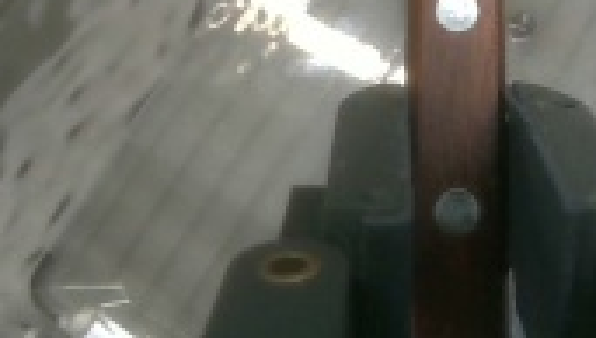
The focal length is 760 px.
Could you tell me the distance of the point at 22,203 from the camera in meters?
0.181

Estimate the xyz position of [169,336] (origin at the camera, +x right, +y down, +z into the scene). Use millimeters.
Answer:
(-31, 41, 200)

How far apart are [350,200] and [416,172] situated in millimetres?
19

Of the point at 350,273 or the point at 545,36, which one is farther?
the point at 545,36

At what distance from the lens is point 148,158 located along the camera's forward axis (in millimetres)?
206

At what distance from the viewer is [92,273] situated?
0.672 feet

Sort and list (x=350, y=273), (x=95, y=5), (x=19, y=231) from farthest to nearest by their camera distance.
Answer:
(x=19, y=231) > (x=95, y=5) > (x=350, y=273)

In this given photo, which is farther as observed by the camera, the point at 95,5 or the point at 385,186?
the point at 95,5

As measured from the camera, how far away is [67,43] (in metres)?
0.157

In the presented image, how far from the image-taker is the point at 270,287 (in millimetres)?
66

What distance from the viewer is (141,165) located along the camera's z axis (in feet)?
0.677

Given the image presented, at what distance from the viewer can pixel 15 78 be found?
149 millimetres

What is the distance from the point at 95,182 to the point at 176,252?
28 millimetres

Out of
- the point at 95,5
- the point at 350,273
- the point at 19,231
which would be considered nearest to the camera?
the point at 350,273

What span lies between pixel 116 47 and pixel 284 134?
4.9 cm

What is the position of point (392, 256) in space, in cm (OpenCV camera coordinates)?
(0.9, 0.8, 6.9)

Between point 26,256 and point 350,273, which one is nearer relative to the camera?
point 350,273

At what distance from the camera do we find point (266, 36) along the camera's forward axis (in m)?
0.206

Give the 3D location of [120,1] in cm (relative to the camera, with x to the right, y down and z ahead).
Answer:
(-3.7, -3.6, 16.5)

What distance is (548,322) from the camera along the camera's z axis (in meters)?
0.072

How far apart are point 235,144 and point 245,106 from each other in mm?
11

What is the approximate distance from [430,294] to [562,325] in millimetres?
20

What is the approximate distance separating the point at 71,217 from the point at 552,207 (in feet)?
0.519
